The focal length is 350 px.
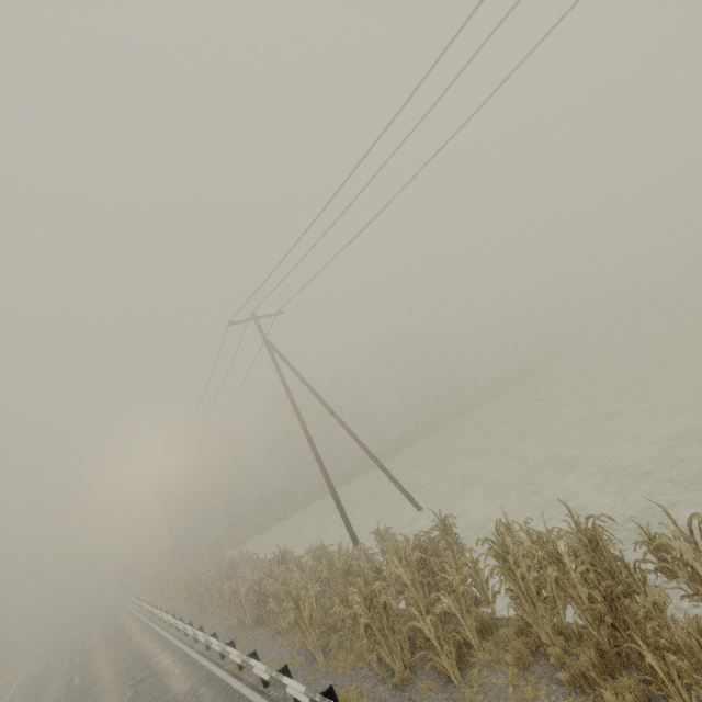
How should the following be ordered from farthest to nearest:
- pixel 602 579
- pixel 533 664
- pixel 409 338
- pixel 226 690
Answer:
1. pixel 409 338
2. pixel 226 690
3. pixel 602 579
4. pixel 533 664

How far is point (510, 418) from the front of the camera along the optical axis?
29672mm

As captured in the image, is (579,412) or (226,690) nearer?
(226,690)

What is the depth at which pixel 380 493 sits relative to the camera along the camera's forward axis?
29125 mm

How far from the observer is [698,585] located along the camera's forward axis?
5.62m

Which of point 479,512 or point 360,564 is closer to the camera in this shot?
point 360,564

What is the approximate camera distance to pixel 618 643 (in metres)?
5.26

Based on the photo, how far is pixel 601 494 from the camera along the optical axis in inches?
437

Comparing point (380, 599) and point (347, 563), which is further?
point (347, 563)

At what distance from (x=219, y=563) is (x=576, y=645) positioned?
19.8 metres

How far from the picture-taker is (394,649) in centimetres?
709

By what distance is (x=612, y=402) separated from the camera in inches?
790

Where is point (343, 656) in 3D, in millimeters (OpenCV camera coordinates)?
(-171, 7330, 8422)

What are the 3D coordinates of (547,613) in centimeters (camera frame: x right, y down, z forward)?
(341, 455, 607)

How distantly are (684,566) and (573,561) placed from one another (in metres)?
2.28

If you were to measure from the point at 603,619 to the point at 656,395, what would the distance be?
56.4ft

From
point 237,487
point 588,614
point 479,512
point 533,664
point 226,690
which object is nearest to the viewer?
point 588,614

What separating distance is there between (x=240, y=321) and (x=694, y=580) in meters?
16.8
